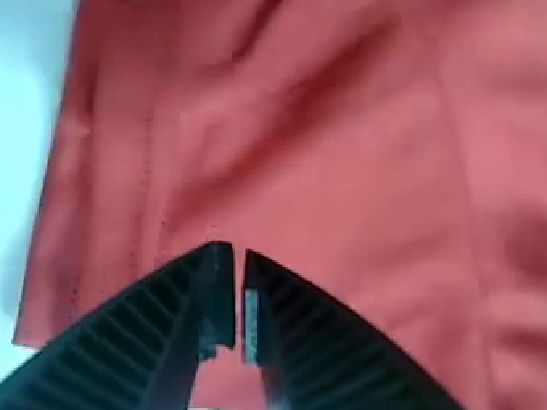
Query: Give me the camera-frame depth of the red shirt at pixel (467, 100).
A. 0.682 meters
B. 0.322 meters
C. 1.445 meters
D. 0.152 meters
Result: D.
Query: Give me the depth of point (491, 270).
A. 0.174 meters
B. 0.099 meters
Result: A.
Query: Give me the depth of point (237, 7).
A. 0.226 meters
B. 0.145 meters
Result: B.
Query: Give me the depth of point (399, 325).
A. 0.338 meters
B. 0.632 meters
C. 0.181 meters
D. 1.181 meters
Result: C.
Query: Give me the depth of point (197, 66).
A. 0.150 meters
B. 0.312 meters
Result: A.
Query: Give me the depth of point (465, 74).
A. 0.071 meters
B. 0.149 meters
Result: B.
